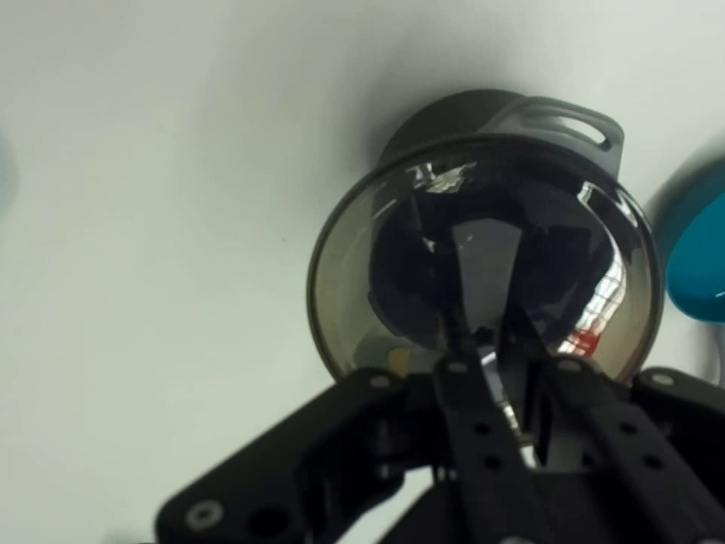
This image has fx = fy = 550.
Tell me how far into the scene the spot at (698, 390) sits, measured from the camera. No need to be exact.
115 millimetres.
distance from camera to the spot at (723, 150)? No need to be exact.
305 millimetres.
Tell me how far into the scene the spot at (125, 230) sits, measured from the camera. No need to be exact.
324 millimetres.
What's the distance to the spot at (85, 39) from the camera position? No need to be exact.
262 millimetres.
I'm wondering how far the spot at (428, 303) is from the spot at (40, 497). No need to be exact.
463 millimetres.
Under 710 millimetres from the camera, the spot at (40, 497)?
Yes.
